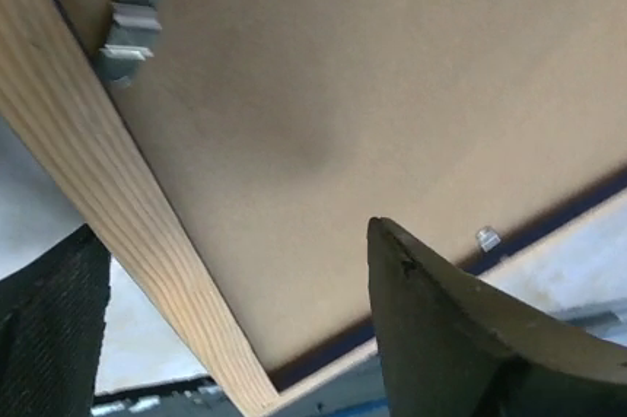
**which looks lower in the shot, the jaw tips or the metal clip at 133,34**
The jaw tips.

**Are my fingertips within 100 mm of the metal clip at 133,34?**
Yes.

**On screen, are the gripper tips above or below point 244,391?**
Above.

